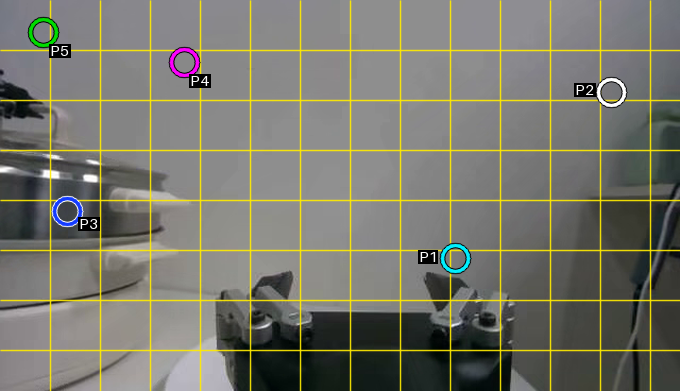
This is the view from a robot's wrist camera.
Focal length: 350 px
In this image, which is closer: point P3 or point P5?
point P3
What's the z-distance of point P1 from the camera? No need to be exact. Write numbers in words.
seven hundred twenty millimetres
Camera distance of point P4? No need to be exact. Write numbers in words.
seven hundred three millimetres
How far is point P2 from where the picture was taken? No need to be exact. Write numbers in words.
seven hundred twenty-three millimetres
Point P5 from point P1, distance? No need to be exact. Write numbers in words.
nine hundred fifty-five millimetres
